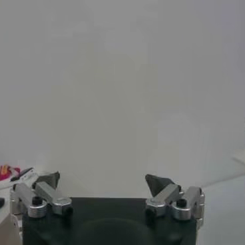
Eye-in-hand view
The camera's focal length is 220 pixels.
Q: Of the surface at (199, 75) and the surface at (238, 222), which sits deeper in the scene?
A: the surface at (199, 75)
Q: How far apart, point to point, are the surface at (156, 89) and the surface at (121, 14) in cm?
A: about 24.1 cm
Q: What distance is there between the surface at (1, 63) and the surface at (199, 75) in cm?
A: about 61.4 cm
